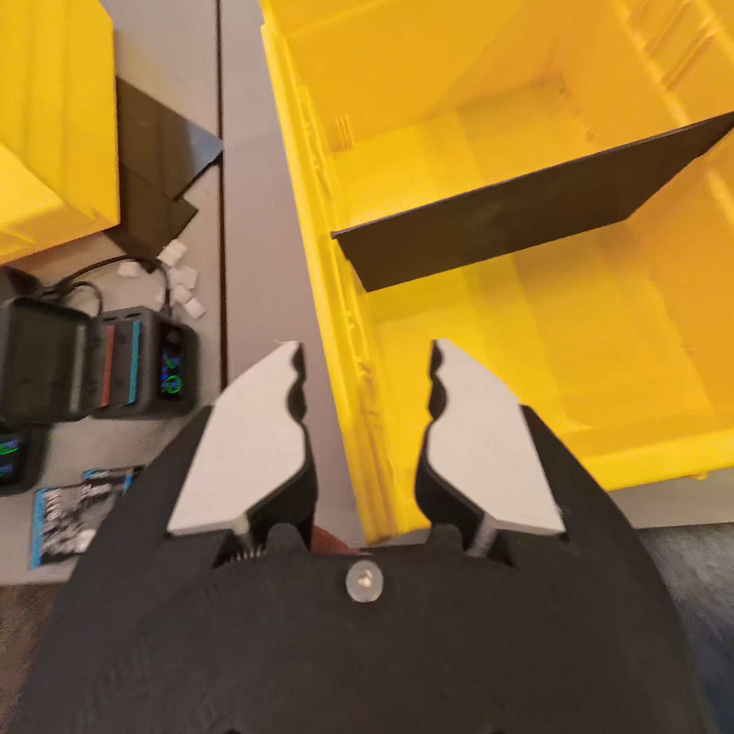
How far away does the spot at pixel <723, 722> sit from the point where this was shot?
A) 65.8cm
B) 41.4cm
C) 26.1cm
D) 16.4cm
D) 16.4cm

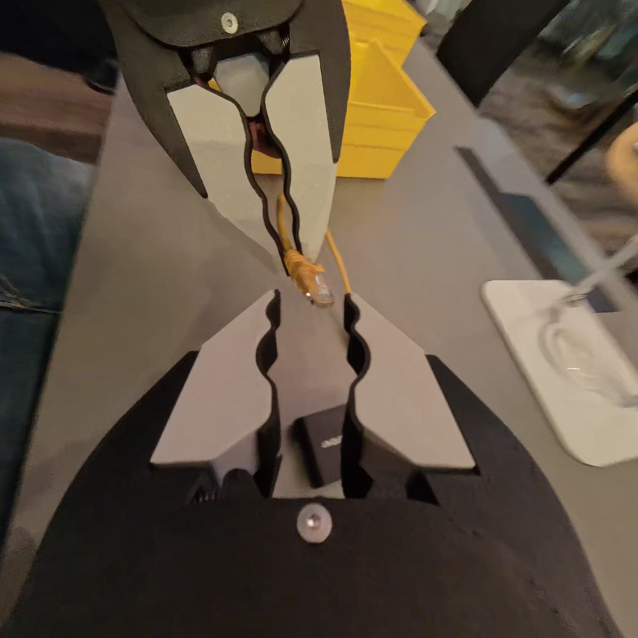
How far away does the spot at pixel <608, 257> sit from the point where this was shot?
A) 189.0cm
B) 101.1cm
A) 189.0cm

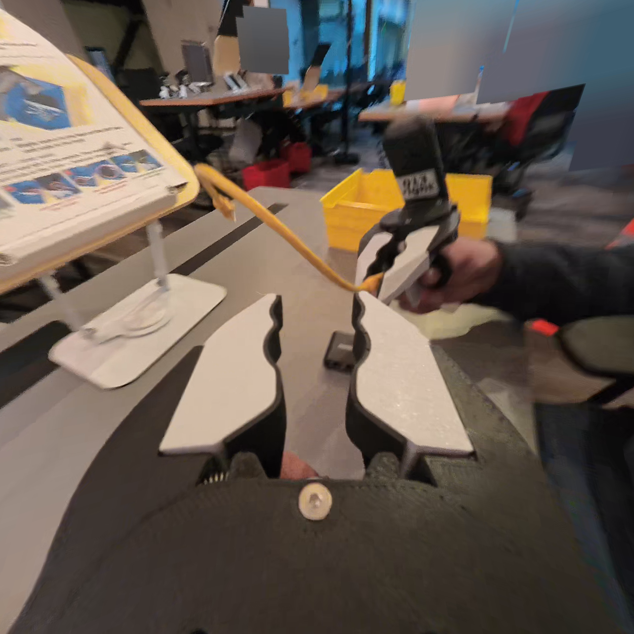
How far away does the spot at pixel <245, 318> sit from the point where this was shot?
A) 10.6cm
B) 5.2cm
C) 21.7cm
A) 10.6cm

